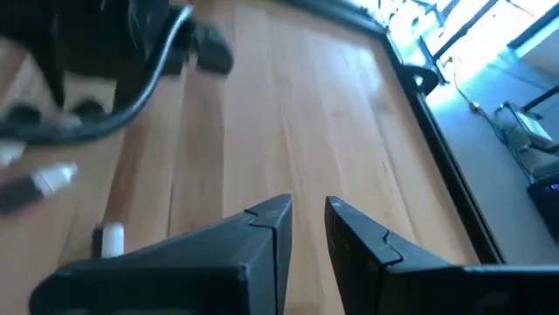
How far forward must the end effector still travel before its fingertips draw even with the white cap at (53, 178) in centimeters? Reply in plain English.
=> Along where the gripper points, the separation between its tips and the white cap at (53, 178) is 8.1 centimeters.
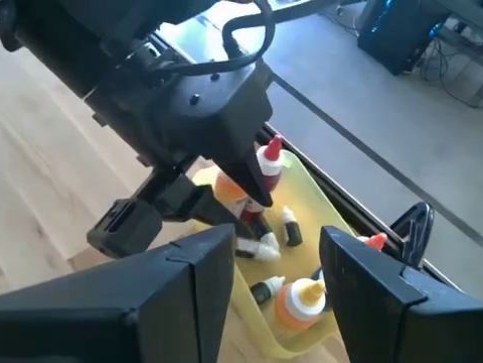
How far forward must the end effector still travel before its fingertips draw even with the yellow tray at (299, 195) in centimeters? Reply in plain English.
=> Along where the gripper points, the separation between its tips and the yellow tray is 25.2 centimeters.
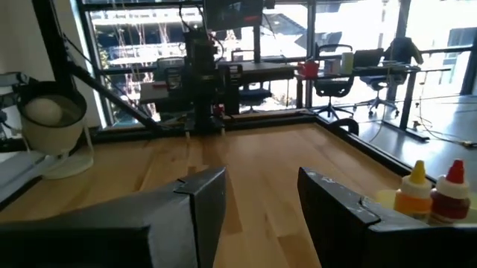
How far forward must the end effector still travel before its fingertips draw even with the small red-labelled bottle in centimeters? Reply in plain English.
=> Along where the gripper points, the separation between its tips and the small red-labelled bottle is 12.5 centimeters.
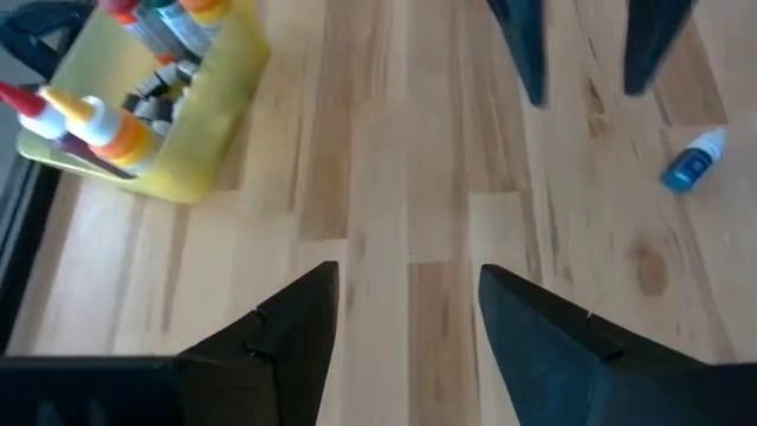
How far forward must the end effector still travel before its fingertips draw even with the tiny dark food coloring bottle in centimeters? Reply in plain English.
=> Along where the gripper points, the separation between its tips and the tiny dark food coloring bottle is 14.3 centimeters.
